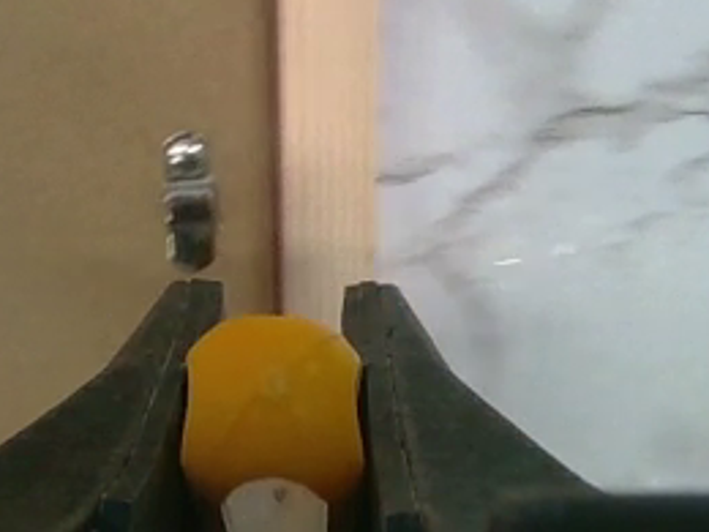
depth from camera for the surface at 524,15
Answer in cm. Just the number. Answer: 18.8
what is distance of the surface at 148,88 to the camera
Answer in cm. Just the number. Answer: 17.7
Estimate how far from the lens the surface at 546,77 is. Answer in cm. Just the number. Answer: 19.2
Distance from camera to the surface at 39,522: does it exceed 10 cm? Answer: nope
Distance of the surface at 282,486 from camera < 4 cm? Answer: nope
